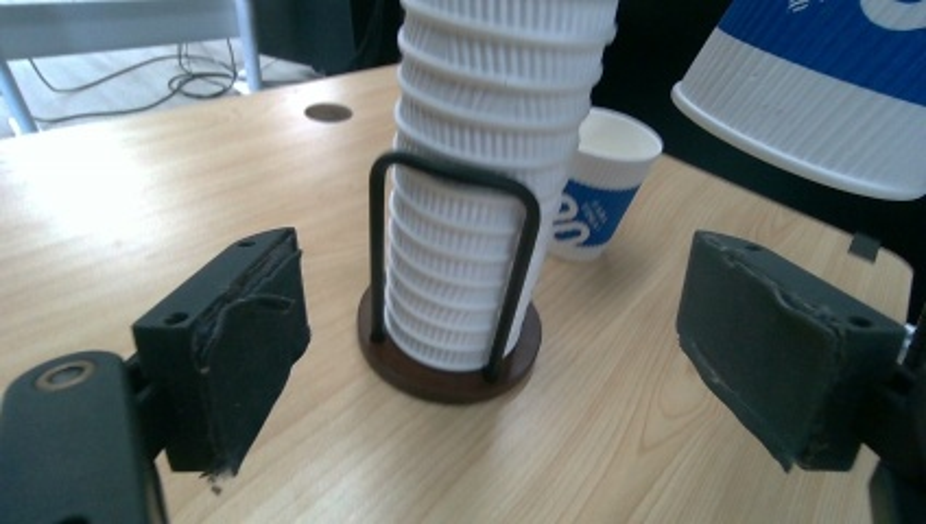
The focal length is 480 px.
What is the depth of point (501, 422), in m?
0.241
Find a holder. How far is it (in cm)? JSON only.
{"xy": [444, 387], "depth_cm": 23.9}
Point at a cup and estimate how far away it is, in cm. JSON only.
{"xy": [590, 221], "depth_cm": 32.7}
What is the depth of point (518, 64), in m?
0.151
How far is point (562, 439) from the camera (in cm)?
23.8
